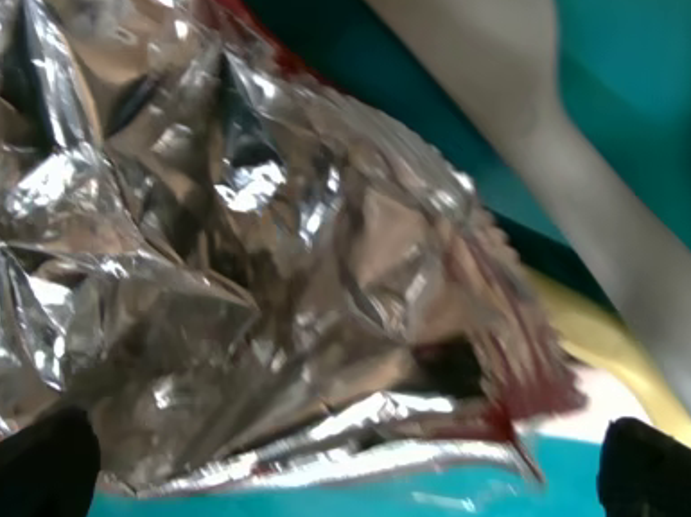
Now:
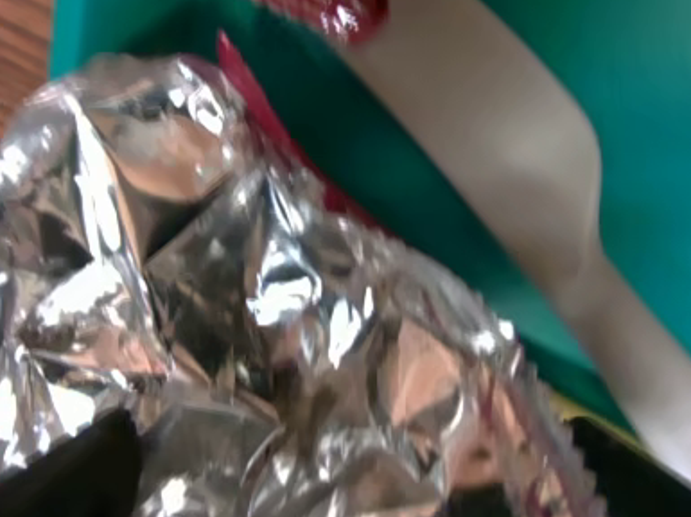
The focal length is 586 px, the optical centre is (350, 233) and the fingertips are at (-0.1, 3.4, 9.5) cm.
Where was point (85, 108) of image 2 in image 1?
out of view
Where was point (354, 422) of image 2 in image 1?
[326, 296]
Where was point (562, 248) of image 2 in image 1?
[520, 107]
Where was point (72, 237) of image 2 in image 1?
[34, 122]
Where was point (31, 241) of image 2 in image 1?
out of view
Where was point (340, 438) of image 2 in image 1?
[314, 312]
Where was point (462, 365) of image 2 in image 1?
[424, 223]
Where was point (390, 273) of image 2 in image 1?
[351, 141]
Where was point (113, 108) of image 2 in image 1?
out of view
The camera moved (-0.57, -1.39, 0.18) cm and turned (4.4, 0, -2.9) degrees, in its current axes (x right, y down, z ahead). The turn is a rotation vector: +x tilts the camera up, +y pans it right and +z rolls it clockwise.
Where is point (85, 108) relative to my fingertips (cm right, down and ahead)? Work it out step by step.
In image 1: out of view, so can't triangulate
Depth by eye ≈ 7.8 cm
Right of the camera = (x − centre x) × depth ÷ focal length = (85 − 350) × 7.8 ÷ 586 = -3.5 cm
Down from the camera = (y − centre y) × depth ÷ focal length = (108 − 233) × 7.8 ÷ 586 = -1.7 cm
Offset = (right, down, depth) − fingertips = (-3.5, -1.7, 7.8) − (-0.1, 3.4, 9.5) = (-3.4, -5.1, -1.7) cm
Between the fingers? no
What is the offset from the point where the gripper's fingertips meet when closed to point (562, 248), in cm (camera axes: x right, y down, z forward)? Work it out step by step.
In image 1: (520, 107)
Lens distortion: small
With the camera's turn undone = (520, 107) rotated by (-4.4, 0, 2.9) degrees = (523, 162)
Parallax in y = 162 − 248 = -86 px
Pixels from centre = 162 − 233 = -71 px
Depth = (focal length × move down − pixels from centre × move ahead) ÷ parallax = (586 × (-1.39) − (-71) × 0.18) ÷ (-86) = (-814.54 − (-12.78)) ÷ (-86) = -801.76 ÷ (-86) = 9.3 cm
Right of the camera = (x − centre x) × depth ÷ focal length = (562 − 350) × 9.3 ÷ 586 = 3.4 cm
Down from the camera = (y − centre y) × depth ÷ focal length = (248 − 233) × 9.3 ÷ 586 = 0.2 cm
Offset = (right, down, depth) − fingertips = (3.4, 0.2, 9.3) − (-0.1, 3.4, 9.5) = (3.5, -3.2, -0.2) cm
Between the fingers? no
